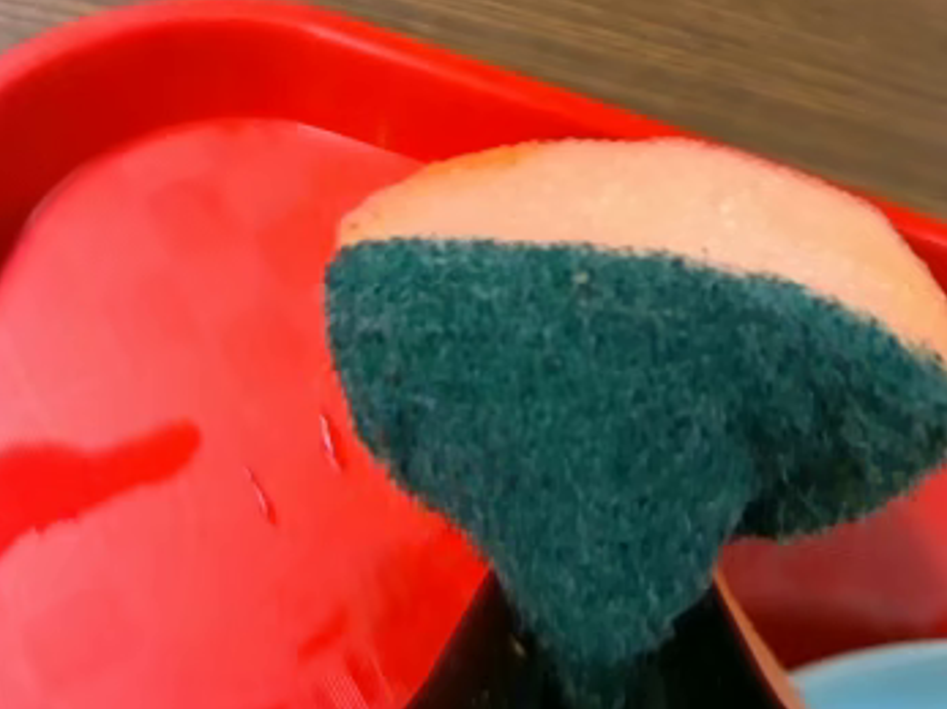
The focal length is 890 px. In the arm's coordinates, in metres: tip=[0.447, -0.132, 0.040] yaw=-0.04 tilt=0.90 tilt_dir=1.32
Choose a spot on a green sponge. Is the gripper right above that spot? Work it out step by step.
Green sponge: pixel (631, 404)
Spot straight below the gripper: (595, 567)
Gap right in the image: about -0.006 m (measured in the arm's xy plane; from this camera angle, the point appears right of the landing spot)
Gap up in the image: about 0.010 m
Image right, in the arm's axes = (cos(yaw), sin(yaw)) = (cos(-0.04), sin(-0.04)) = (0.999, -0.040)
Image up, in the arm's axes = (-sin(yaw), cos(yaw)) = (0.040, 0.999)
Move = gap right * image right + gap up * image up = -0.006 * (0.999, -0.040) + 0.010 * (0.040, 0.999) = (-0.006, 0.010) m
Target = tip + move = (0.447, -0.132) + (-0.006, 0.010) = (0.441, -0.122) m
Length of the move = sqrt((-0.006)^2 + 0.010^2) = 0.012 m
Lined up (within 0.02 m)? 0.012 < 0.02, so yes
